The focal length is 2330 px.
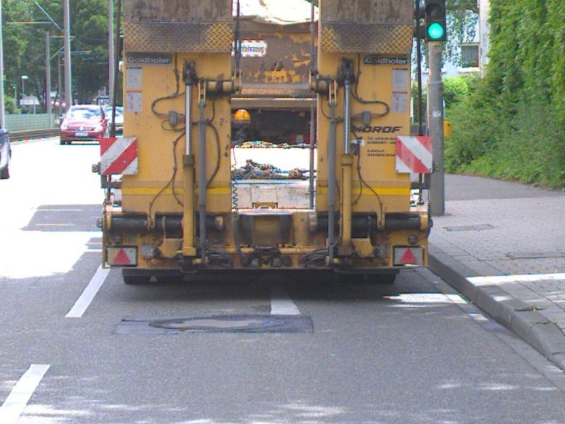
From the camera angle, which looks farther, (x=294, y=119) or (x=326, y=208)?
(x=294, y=119)

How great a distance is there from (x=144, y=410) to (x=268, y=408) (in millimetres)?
642

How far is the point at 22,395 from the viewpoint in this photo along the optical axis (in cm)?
1267

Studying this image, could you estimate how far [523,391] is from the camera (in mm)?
12751

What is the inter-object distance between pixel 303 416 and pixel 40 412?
1.34m

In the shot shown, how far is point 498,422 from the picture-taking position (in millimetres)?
11535

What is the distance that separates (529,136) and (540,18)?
2.60 metres

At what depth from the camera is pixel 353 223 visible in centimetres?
1749

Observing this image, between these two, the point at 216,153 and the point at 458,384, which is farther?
the point at 216,153

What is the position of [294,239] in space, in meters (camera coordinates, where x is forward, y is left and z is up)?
(17.76, -0.09, -0.21)

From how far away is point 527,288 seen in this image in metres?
18.3

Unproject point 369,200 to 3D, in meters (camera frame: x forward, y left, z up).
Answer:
(17.17, -0.64, 0.09)

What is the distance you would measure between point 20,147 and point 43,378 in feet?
108

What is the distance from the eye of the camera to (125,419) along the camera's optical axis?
38.5 feet

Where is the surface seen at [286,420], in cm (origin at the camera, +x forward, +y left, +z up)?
(1163, -2, -103)

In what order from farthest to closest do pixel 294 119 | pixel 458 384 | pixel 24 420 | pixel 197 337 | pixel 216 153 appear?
pixel 294 119 > pixel 216 153 > pixel 197 337 > pixel 458 384 > pixel 24 420

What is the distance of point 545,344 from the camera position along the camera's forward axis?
15.3 m

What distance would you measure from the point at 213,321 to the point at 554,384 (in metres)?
4.18

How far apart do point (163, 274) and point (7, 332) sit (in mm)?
1940

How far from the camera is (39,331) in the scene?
628 inches

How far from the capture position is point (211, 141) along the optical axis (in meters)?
17.4

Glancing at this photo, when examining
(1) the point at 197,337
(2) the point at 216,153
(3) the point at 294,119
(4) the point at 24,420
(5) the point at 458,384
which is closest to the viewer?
(4) the point at 24,420

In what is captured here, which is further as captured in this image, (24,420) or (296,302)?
(296,302)
